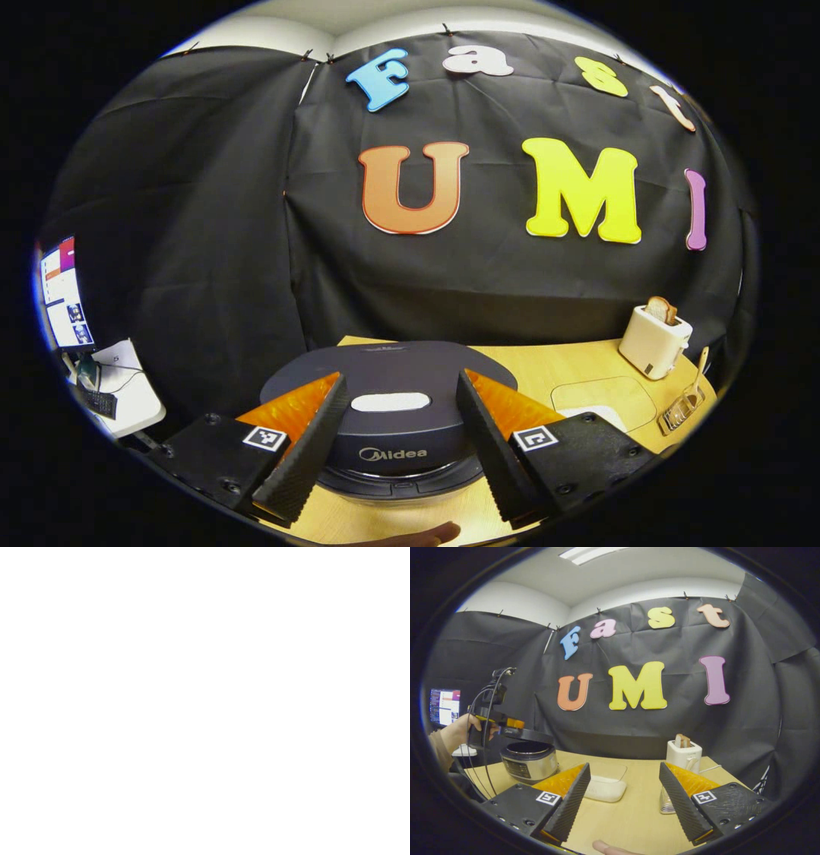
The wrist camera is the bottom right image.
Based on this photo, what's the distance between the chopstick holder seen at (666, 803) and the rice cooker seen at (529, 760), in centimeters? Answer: 45.4
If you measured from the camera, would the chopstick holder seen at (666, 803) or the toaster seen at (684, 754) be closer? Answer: chopstick holder
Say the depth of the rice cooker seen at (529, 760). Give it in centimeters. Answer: 37.9
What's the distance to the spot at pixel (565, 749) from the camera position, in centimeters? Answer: 99.8
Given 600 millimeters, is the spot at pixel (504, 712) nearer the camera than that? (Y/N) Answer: N
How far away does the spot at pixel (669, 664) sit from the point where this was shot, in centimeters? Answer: 74.4
